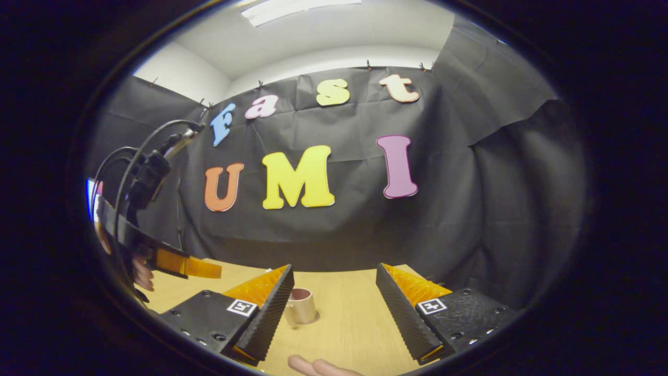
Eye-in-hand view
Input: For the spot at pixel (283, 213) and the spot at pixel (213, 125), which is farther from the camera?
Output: the spot at pixel (213, 125)
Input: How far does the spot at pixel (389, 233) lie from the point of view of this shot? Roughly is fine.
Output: Roughly 682 mm from the viewpoint.
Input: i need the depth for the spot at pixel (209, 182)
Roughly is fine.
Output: Looks like 891 mm.
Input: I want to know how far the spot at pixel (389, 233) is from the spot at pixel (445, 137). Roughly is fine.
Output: Approximately 611 mm.
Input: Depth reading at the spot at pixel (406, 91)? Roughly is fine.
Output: The depth is 757 mm.
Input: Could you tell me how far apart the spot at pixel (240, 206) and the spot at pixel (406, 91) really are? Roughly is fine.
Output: Around 1220 mm, point to point.
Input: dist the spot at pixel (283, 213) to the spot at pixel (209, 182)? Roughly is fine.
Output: About 644 mm apart.
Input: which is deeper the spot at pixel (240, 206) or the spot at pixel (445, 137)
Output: The spot at pixel (240, 206) is more distant.
